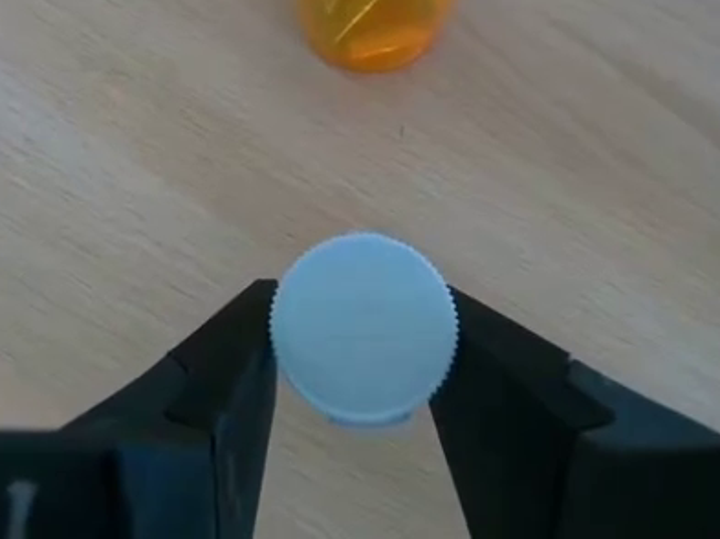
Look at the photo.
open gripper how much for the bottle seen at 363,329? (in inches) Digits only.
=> 1.1
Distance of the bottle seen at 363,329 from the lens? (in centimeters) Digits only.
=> 8.4
